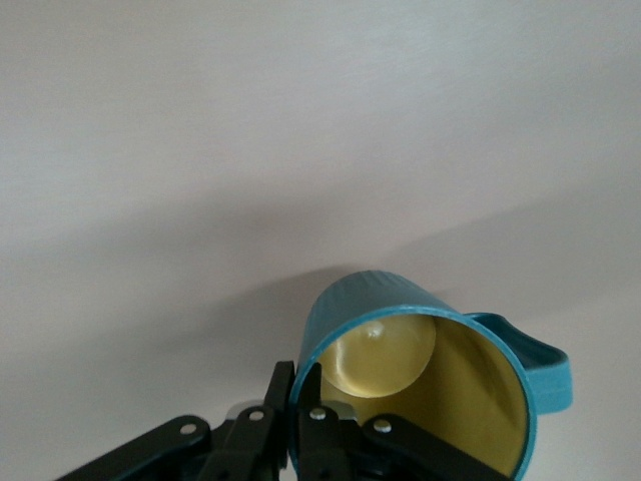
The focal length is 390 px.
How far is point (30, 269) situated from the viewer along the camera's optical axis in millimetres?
263

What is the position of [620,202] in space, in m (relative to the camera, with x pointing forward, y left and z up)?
(0.261, -0.203, 0.027)

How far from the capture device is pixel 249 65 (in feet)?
0.765

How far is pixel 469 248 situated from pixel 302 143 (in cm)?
13.3

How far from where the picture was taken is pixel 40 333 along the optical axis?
27.6 cm

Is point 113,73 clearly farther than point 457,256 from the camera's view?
No

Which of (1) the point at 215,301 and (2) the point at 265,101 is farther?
(1) the point at 215,301

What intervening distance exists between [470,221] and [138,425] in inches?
11.44

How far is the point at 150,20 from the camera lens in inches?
8.87

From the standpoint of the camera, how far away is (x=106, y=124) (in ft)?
0.788

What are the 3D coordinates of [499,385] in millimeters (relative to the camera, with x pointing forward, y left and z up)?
(146, -67, -54)

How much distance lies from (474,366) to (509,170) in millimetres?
146

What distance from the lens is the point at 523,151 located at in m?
0.251

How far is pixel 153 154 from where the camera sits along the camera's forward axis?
245 mm

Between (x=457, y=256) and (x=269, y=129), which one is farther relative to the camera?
(x=457, y=256)

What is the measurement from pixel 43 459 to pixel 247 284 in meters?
0.223

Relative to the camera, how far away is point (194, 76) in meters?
0.234

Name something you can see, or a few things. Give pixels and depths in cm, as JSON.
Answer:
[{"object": "cup", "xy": [421, 391], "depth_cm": 19.3}]
